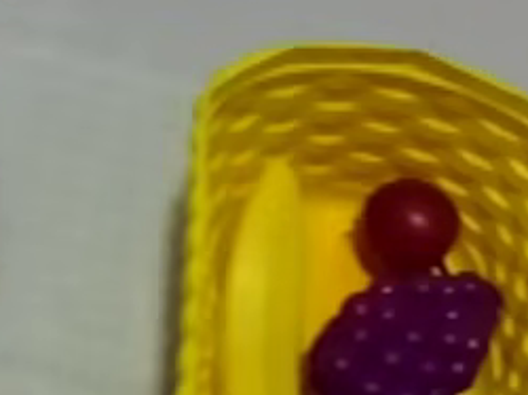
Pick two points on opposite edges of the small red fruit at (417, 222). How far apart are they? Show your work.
True size ≈ 5.0 cm
Edge pixels: (356, 244), (456, 210)
Size in the image = √((456 - 356)² + (244 - 210)²) = 106 px
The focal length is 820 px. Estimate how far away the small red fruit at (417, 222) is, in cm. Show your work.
Distance from the camera = focal length × true size / size in the image = 820 × 5.0 / 106 = 38.7 cm
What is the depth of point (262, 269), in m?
0.332
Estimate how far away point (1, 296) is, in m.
0.365
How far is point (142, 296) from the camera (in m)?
0.375
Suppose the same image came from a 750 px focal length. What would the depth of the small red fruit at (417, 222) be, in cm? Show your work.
Distance from the camera = focal length × true size / size in the image = 750 × 5.0 / 106 = 35.4 cm
